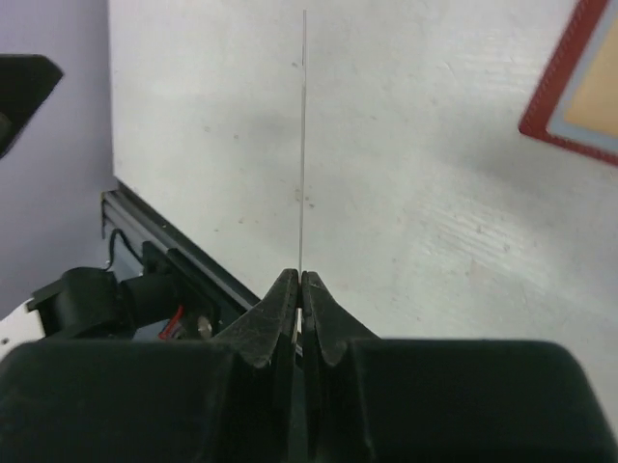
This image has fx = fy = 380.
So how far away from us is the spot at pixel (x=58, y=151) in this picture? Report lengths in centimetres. About 60.3 centimetres from the camera.
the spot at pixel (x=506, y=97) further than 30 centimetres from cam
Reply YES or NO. NO
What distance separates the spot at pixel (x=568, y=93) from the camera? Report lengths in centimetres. I'd say 16.2 centimetres.
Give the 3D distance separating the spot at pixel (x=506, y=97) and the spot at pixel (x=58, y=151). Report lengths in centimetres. That's roughly 65.1 centimetres.
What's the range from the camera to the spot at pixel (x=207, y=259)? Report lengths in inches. Estimated at 17.4 inches.
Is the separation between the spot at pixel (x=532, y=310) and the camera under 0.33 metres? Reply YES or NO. YES
